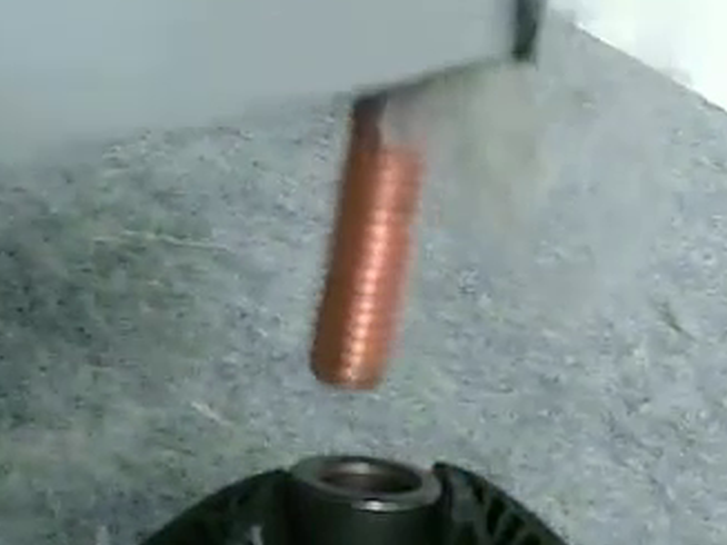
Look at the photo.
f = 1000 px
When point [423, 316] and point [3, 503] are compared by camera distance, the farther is point [423, 316].
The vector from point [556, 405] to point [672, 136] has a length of 18.7 centimetres.
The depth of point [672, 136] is 42.9 centimetres.
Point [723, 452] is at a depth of 28.9 centimetres.
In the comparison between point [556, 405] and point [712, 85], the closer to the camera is point [556, 405].
